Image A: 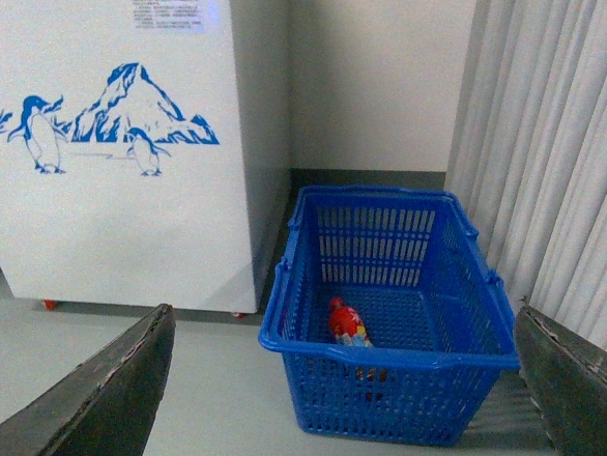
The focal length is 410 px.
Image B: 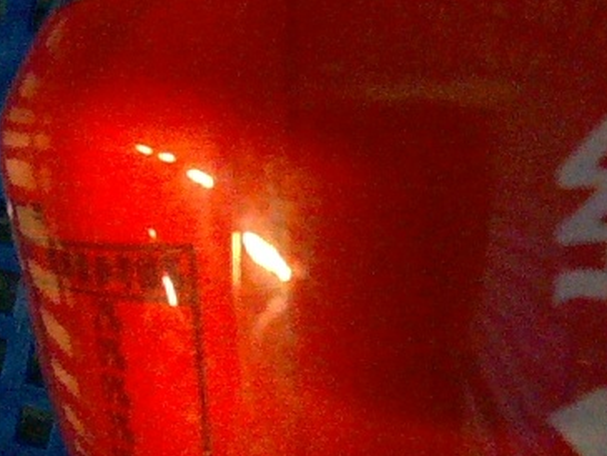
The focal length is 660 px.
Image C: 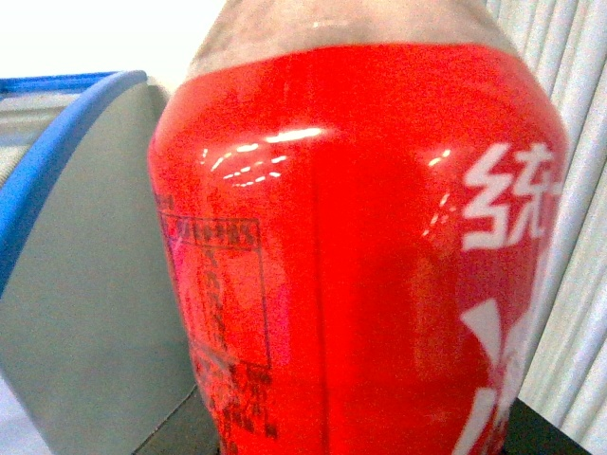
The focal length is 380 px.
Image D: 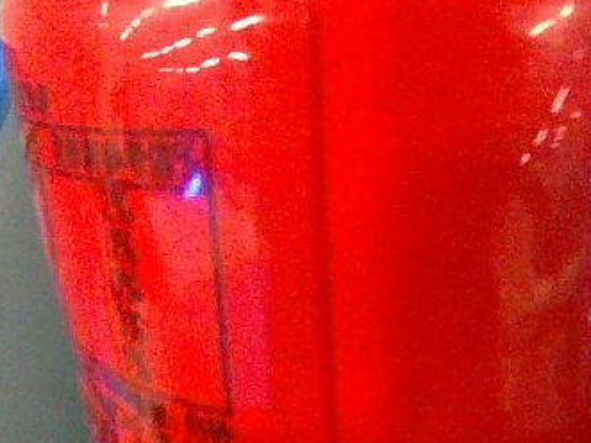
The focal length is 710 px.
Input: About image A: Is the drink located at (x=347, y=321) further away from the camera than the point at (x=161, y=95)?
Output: Yes
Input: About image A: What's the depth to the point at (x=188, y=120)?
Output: 23.5 inches
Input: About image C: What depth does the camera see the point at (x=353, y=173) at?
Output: 3.3 inches
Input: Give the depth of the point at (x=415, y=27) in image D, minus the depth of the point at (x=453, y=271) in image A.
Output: -25.7 inches
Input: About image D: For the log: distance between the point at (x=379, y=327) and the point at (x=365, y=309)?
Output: 0.1 inches
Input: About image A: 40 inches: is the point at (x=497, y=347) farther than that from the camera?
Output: No
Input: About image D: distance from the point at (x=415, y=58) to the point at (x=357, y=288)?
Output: 0.9 inches
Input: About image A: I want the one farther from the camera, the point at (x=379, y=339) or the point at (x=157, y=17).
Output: The point at (x=379, y=339)
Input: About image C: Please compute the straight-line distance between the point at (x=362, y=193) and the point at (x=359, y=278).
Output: 0.7 inches
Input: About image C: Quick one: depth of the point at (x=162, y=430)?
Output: 2.7 inches
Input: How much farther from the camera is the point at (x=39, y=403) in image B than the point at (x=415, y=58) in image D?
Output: 2.7 inches
